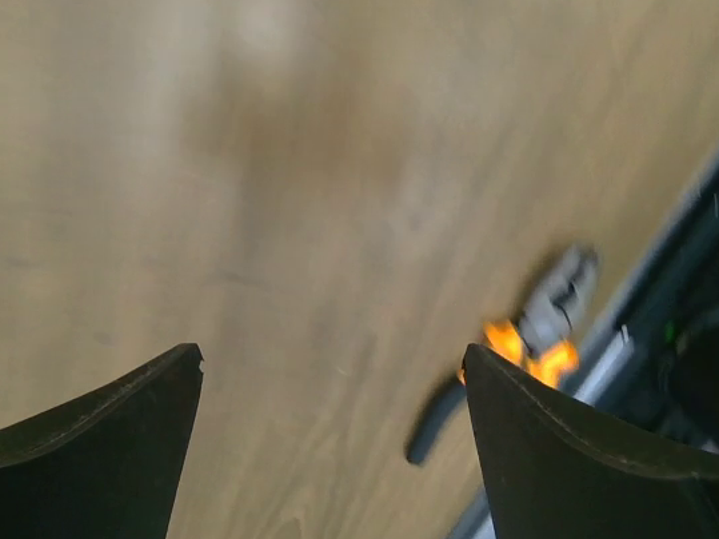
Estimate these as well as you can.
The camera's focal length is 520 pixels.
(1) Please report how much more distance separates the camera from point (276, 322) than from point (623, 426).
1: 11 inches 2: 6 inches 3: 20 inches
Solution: 2
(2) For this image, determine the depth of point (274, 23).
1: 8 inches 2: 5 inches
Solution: 1
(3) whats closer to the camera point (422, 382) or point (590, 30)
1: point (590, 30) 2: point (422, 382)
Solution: 1
